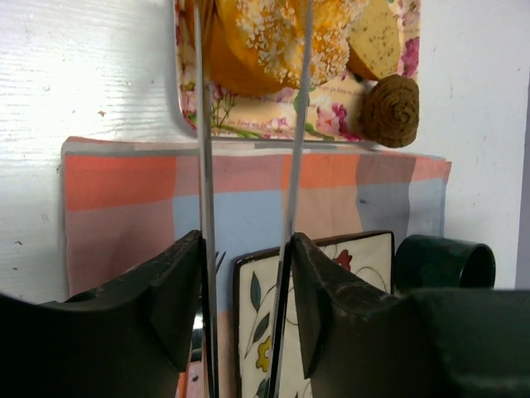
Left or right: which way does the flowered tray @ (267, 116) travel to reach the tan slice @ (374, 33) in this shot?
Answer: right
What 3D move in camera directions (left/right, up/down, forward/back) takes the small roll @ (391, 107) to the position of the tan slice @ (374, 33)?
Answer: left: 0.3 inches, up: 3.1 inches, forward: 0.8 inches
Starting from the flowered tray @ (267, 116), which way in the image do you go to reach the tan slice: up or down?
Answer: up
